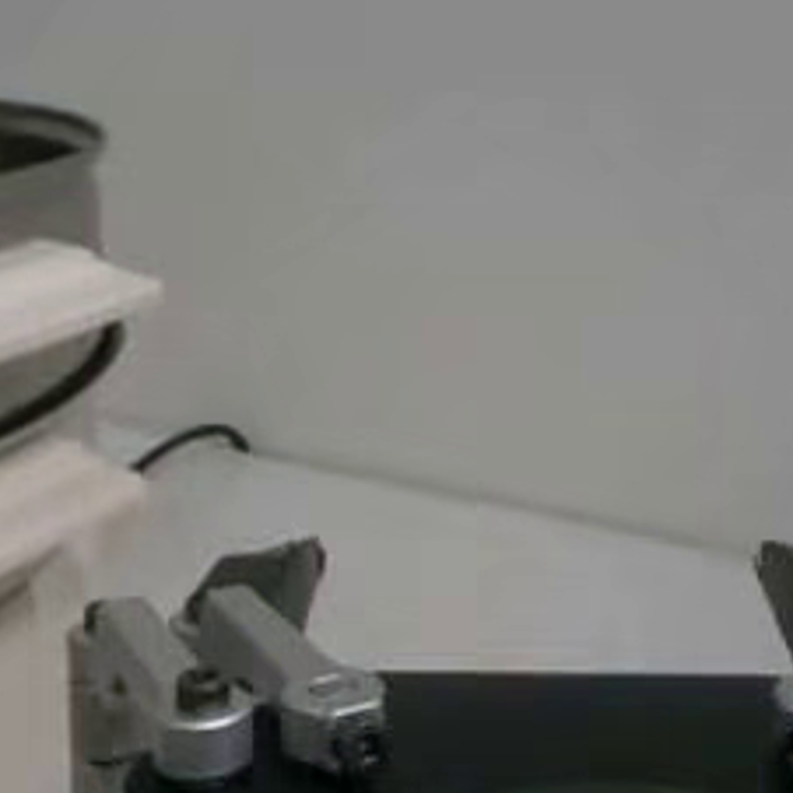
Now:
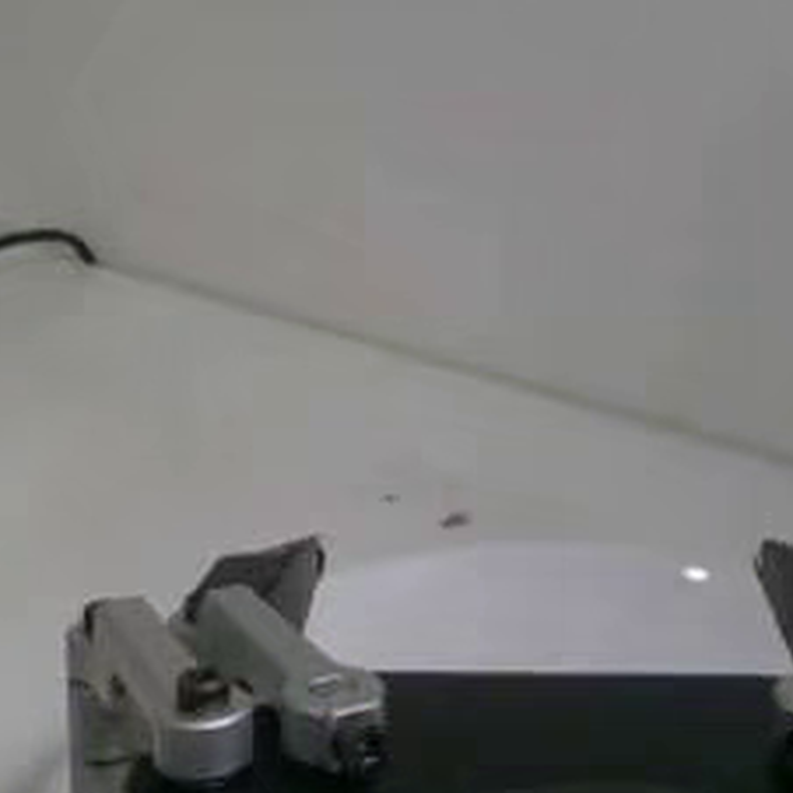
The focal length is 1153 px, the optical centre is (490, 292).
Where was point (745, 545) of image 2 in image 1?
out of view
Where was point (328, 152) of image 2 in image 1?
[476, 326]
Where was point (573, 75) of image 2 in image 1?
[723, 233]
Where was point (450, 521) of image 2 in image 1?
hidden
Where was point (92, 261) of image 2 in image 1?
[248, 450]
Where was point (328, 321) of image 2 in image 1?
[490, 491]
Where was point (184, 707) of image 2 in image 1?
on the gripper
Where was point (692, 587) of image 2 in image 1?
out of view
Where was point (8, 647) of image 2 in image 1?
out of view
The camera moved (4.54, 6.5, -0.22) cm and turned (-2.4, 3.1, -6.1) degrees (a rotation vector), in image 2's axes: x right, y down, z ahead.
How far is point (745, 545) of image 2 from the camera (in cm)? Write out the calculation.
Match in image 1: out of view, so can't triangulate
Estimated depth ~ 48.1 cm
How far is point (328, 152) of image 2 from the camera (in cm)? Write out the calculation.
Match in image 1: (476, 326)
Lens distortion: small
Without the rotation = (476, 326) rotated by (2.4, -3.1, 6.1) degrees = (413, 273)
Parallax in y = 273 - 152 = 121 px
Pixels from centre = 273 - 292 = -19 px
Depth = (focal length * move down - pixels from centre * move ahead) / parallax = (1153 * 6.5 - (-19) * (-0.22)) / 121 = (7494.5 - 4.18) / 121 = 7490.32 / 121 = 61.9 cm
